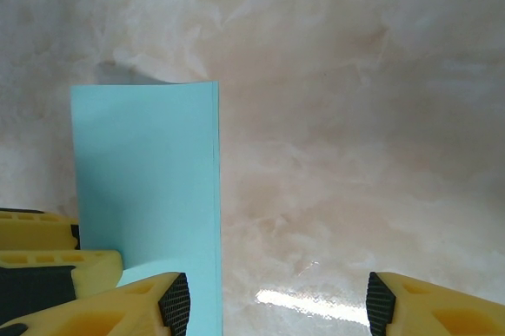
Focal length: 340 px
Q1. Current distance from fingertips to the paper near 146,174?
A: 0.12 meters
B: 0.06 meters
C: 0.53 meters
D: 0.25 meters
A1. A

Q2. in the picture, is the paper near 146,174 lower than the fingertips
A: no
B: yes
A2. A

